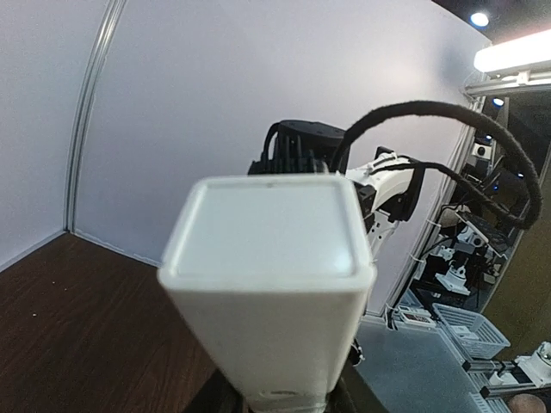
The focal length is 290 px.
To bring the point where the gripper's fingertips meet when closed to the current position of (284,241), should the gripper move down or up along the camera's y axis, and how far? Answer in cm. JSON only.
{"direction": "up", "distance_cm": 4.9}

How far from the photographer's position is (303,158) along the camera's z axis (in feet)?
0.394

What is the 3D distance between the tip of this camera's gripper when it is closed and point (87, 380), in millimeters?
437

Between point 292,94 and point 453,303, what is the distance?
119.3cm

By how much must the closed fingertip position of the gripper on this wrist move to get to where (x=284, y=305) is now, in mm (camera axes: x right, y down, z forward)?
(-1, -40, -54)

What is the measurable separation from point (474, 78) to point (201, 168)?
0.797 meters

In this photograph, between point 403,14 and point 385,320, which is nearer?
point 403,14

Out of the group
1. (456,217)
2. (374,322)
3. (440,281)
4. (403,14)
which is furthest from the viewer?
(440,281)

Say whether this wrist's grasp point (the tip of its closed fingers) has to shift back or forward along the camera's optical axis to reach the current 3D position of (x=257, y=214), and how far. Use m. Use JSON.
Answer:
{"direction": "back", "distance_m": 0.047}

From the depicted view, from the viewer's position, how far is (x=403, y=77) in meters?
0.645

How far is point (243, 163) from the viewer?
70.4 cm

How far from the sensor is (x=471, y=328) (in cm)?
105.2

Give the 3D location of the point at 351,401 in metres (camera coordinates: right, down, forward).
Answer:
(0.018, 0.047, 0.062)

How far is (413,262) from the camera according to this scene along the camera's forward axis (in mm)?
781

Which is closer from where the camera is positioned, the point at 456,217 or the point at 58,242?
the point at 58,242

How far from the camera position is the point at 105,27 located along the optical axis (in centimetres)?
57.7

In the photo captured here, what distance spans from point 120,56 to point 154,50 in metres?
0.103

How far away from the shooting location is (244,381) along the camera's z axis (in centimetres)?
6.1

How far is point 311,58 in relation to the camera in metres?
0.637

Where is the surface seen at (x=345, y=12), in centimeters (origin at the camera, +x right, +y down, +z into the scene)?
(16.0, -51.6, 60.2)

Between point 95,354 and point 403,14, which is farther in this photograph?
point 403,14

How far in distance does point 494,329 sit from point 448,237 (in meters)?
0.618

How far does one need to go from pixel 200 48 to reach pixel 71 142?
441mm

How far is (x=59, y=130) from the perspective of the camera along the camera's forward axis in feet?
1.912

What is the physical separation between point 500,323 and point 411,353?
227.9 centimetres

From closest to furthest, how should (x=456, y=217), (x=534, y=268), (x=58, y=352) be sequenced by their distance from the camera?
(x=58, y=352) → (x=456, y=217) → (x=534, y=268)

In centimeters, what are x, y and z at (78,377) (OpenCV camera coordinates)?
(-31.9, 25.4, 32.8)
